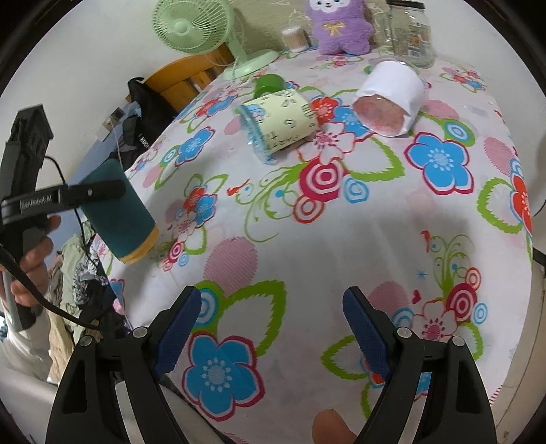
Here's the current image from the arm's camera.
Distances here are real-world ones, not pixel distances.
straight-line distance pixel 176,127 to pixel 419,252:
52 cm.
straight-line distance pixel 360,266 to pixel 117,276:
34 cm.
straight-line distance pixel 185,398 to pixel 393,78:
37 cm.
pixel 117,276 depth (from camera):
27 cm.
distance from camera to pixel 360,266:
15 cm.
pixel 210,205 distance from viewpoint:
24 cm.
